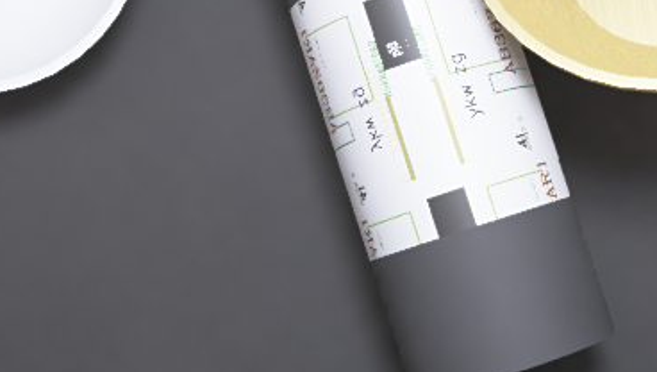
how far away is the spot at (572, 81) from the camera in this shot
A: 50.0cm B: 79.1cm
A
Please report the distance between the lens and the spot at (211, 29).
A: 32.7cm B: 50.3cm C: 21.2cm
B
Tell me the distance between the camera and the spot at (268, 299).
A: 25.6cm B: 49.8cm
B
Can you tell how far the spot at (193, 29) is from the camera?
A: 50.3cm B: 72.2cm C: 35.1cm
A
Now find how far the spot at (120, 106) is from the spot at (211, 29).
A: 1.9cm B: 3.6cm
B
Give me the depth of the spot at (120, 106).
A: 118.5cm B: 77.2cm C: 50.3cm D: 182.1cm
C
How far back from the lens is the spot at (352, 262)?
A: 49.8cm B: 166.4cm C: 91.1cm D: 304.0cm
A
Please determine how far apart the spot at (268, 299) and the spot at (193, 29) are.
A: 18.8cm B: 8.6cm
B
